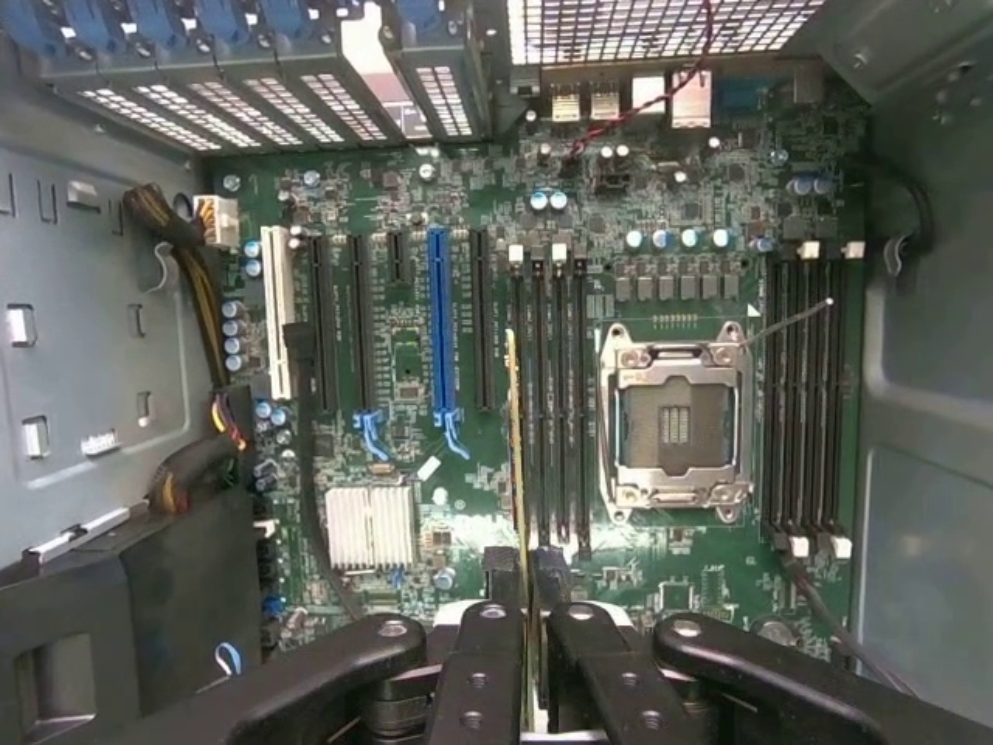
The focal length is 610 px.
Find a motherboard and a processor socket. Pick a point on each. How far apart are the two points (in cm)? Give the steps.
Motherboard: at (587, 353), depth ≈ 30.8 cm
Processor socket: at (674, 402), depth ≈ 30.7 cm
Offset across the image ≈ 5.0 cm
Depth offset = 30.8 - 30.7 = 0.1 cm
Straight-line distance = √(offset across the image² + depth offset²) = √(5.0² + 0.1²) = 5.0 cm
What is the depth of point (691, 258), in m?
0.30
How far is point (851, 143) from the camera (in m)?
0.29
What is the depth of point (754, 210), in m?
0.30
